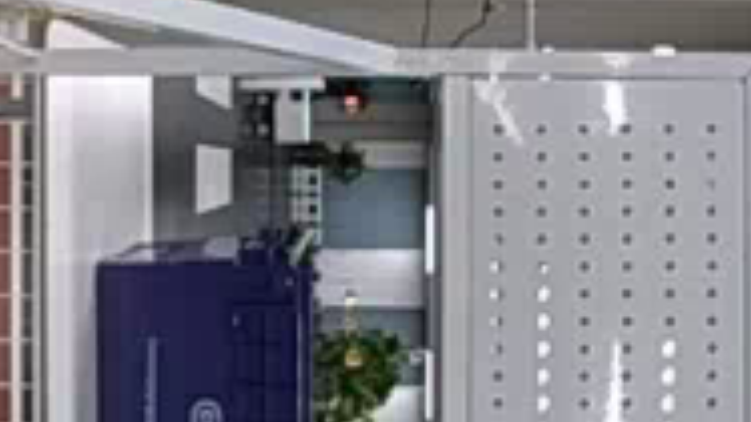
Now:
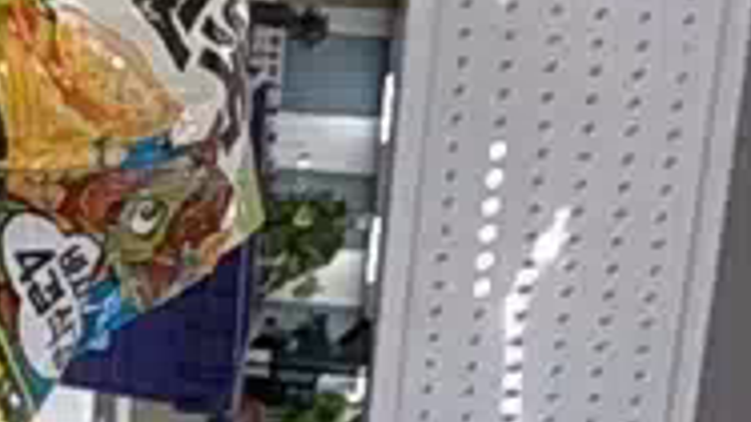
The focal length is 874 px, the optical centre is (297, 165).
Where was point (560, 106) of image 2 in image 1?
[597, 301]
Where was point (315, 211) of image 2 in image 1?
[366, 350]
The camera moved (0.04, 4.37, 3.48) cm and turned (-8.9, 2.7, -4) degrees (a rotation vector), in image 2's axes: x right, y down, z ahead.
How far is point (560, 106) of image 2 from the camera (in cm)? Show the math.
In image 1: (597, 301)
Lens distortion: small
Without the rotation = (597, 301) rotated by (8.9, -2.7, 4) degrees = (543, 182)
Parallax in y = 182 - 106 = 76 px
Pixels from centre = 182 - 165 = 17 px
Depth = (focal length * move down - pixels from centre * move ahead) / parallax = (874 * 4.37 - 17 * 3.48) / 76 = (3819.38 - 59.16) / 76 = 3760.22 / 76 = 49.5 cm
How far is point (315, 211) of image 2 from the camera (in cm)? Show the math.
In image 1: (366, 350)
Lens distortion: small
Without the rotation = (366, 350) rotated by (8.9, -2.7, 4) degrees = (316, 214)
Parallax in y = 214 - 211 = 3 px, too small to triangulate
Estimated depth: about 895.1 cm
